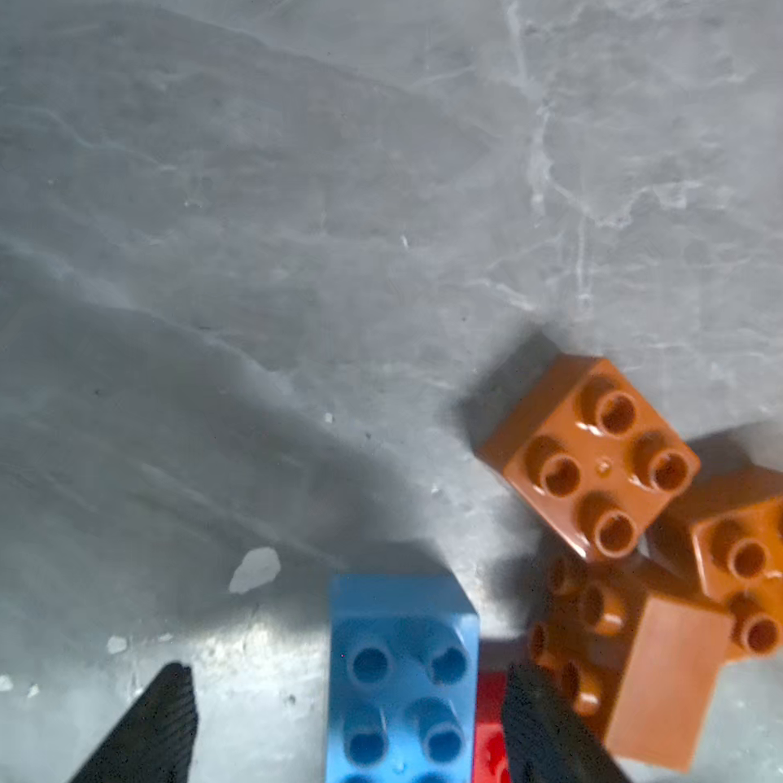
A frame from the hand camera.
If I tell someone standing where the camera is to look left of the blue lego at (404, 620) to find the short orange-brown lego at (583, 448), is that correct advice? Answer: No
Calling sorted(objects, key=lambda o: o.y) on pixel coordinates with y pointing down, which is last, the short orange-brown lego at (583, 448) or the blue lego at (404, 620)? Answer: The blue lego
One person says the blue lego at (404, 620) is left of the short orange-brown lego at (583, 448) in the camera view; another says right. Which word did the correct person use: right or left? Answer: Left
